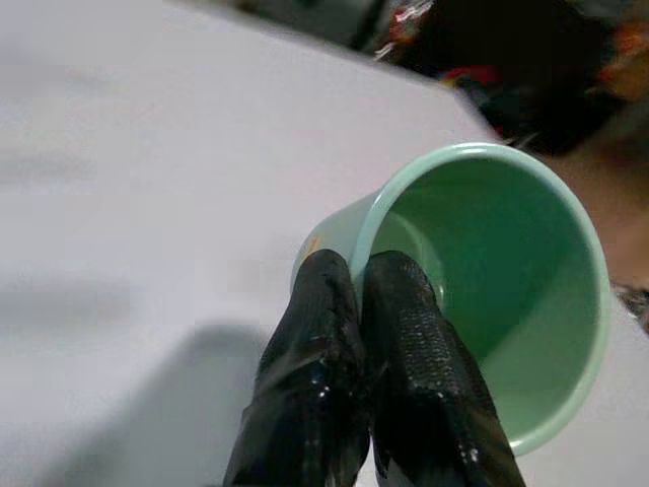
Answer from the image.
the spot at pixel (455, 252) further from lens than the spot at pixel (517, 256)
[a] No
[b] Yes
[b]
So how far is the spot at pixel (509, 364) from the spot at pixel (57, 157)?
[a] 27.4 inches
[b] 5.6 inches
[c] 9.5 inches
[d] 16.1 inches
[c]
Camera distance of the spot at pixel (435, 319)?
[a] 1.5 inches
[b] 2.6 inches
[b]
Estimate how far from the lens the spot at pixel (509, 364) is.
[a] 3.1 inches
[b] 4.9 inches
[b]
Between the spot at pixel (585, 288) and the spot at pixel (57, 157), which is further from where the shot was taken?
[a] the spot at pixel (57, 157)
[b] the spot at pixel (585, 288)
[a]
